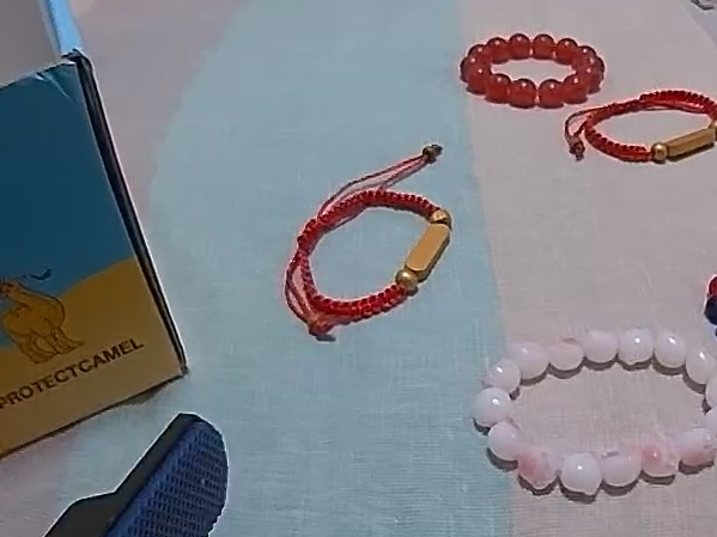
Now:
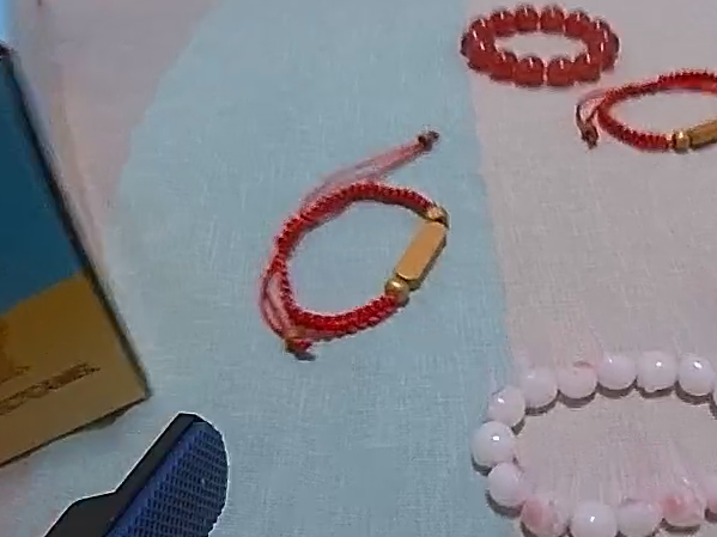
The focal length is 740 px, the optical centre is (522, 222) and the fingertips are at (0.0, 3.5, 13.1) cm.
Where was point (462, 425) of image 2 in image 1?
[464, 392]
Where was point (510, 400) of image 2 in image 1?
[507, 370]
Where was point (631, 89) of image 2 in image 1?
[615, 107]
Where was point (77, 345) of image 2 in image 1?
[126, 322]
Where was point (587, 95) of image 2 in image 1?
[574, 113]
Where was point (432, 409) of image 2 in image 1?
[437, 380]
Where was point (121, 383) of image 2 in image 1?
[162, 360]
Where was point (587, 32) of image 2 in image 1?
[575, 58]
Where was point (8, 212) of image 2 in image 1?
[77, 200]
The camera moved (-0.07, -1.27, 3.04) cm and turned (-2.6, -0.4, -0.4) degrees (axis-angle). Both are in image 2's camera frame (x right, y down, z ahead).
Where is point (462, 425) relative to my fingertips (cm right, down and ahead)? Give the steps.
Match in image 1: (464, 392)
Lens distortion: small
Without the rotation = (464, 392) rotated by (2.6, 0.4, 0.4) degrees = (469, 357)
Parallax in y = 357 - 425 = -68 px
Pixels from centre = 357 - 222 = 135 px
Depth = (focal length · move down - pixels from centre · move ahead) / parallax = (740 · (-1.27) - 135 · 3.04) / (-68) = (-939.8 - 410.4) / (-68) = -1350.2 / (-68) = 19.9 cm
Right of the camera ≈ -1.7 cm
Down from the camera ≈ 5.6 cm
Offset = (right, down, depth) - fingertips = (-1.7, 5.6, 19.9) - (0.0, 3.5, 13.1) = (-1.7, 2.1, 6.8) cm
If I closed now, would that point be between the fingertips? no
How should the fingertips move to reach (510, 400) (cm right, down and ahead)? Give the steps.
Match in image 1: (507, 370)
Lens distortion: small
Without the rotation = (507, 370) rotated by (2.6, 0.4, 0.4) degrees = (511, 335)
Parallax in y = 335 - 400 = -65 px
Pixels from centre = 335 - 222 = 113 px
Depth = (focal length · move down - pixels from centre · move ahead) / parallax = (740 · (-1.27) - 113 · 3.04) / (-65) = (-939.8 - 343.52) / (-65) = -1283.32 / (-65) = 19.7 cm
Right of the camera = (x - centre x) · depth / focal length = (510 - 522) · 19.7 / 740 = -0.3 cm
Down from the camera = (y - centre y) · depth / focal length = (400 - 222) · 19.7 / 740 = 4.7 cm
Offset = (right, down, depth) - fingertips = (-0.3, 4.7, 19.7) - (0.0, 3.5, 13.1) = (-0.3, 1.2, 6.6) cm
If I closed now, would that point be between the fingertips? no
